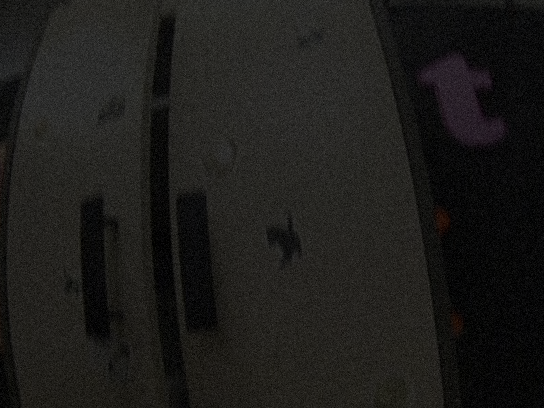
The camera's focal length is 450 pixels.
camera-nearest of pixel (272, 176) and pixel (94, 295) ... pixel (94, 295)
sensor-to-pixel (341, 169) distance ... 44 centimeters
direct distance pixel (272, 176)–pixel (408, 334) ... 22 centimeters
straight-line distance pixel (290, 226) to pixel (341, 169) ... 8 centimeters
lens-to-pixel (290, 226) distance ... 43 centimeters
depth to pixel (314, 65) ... 49 centimeters
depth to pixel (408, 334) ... 38 centimeters
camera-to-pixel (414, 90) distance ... 94 centimeters
